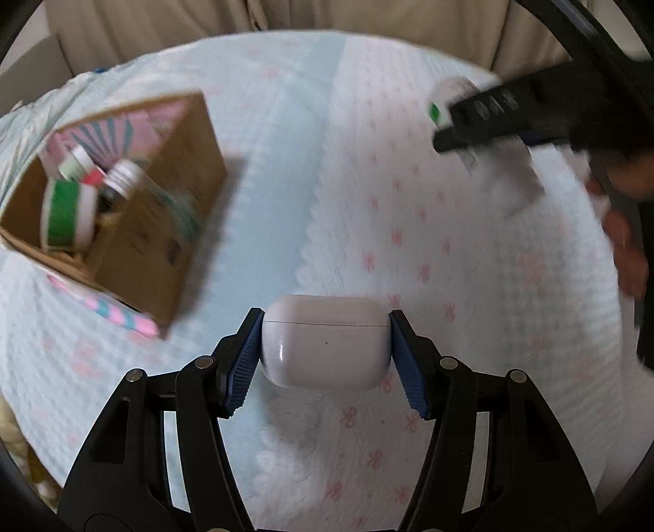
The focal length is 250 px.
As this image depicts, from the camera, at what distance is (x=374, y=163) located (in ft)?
0.829

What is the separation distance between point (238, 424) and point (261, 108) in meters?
0.351

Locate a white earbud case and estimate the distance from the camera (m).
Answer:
[325, 341], 0.099 m

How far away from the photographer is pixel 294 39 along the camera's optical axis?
17.06 inches

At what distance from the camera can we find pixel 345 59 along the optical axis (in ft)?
1.246

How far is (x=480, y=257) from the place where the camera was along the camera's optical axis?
0.207m

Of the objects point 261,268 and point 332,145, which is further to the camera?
point 332,145

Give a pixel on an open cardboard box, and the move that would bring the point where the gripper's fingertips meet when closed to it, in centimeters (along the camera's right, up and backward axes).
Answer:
(135, 213), offset (-11.9, 5.9, 0.9)

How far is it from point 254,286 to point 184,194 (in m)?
0.095

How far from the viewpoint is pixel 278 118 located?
28.2 centimetres

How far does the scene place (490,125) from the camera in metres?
0.076

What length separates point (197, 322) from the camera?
170 millimetres

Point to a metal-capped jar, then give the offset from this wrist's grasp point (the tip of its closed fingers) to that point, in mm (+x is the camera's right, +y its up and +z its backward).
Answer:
(122, 177), offset (-204, 109, -50)

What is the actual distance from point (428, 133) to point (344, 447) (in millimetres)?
346

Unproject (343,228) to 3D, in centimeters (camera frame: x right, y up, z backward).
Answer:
(1.3, 2.1, -21.5)

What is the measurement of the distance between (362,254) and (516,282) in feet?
0.521

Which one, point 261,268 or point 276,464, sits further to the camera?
point 261,268

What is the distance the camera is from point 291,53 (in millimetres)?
388

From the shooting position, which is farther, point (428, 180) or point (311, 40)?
point (311, 40)

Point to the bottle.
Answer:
(449, 98)

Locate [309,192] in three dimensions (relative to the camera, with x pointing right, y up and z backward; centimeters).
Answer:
(-1.8, 5.7, -23.2)
